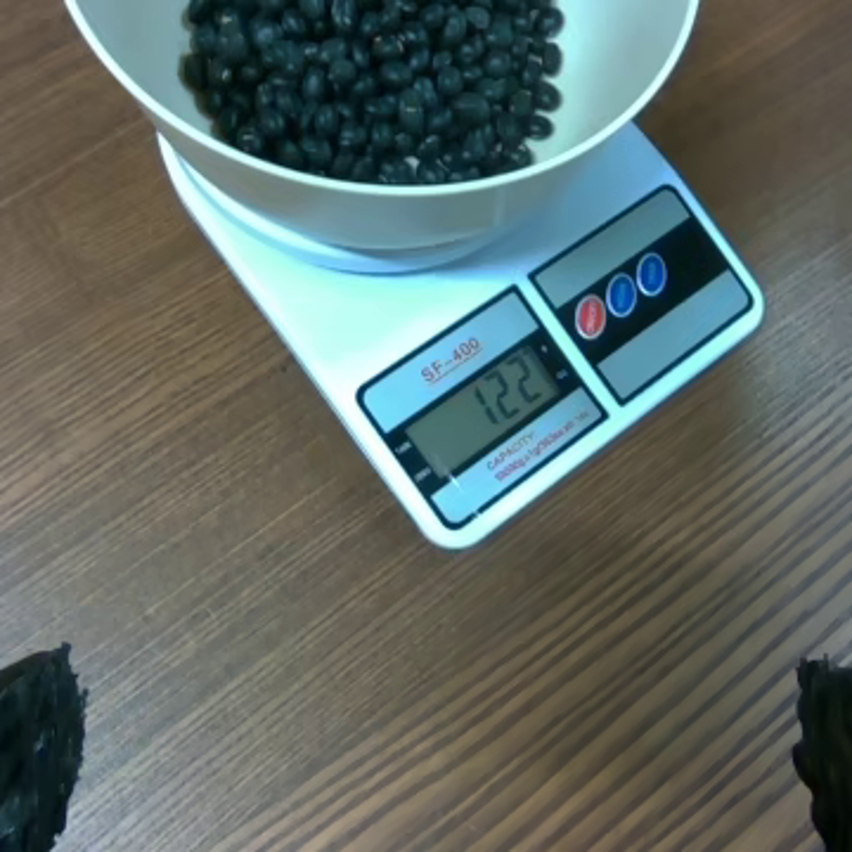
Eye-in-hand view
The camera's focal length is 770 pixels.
gripper lateral delta to the display ... 0.6 inches to the right
Up/down (gripper camera) from the gripper axis to the white bowl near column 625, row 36 ... up
the scale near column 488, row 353 L/R of the fingertips ... right
